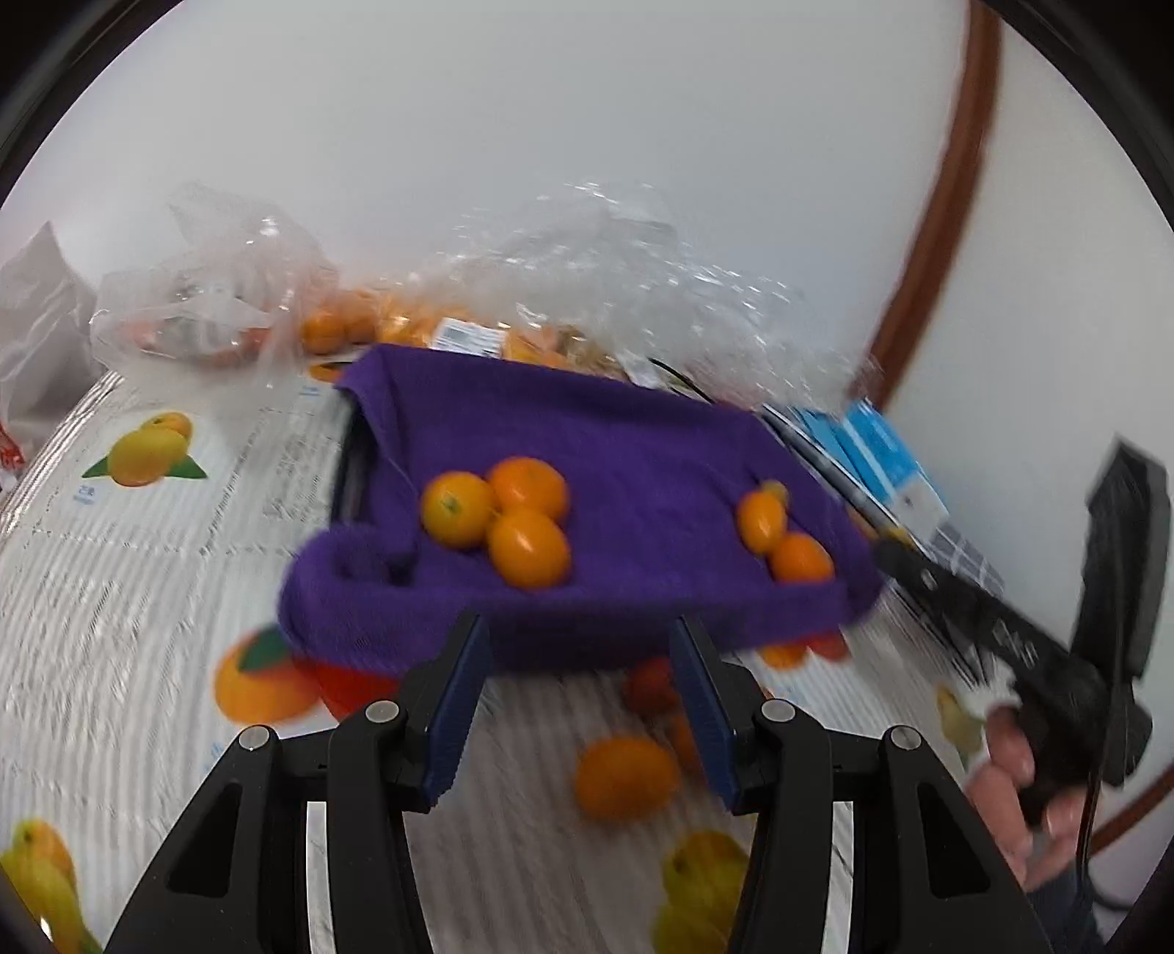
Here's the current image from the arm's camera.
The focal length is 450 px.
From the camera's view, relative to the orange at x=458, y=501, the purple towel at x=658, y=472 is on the right.
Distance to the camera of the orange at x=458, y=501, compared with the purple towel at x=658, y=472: closer.
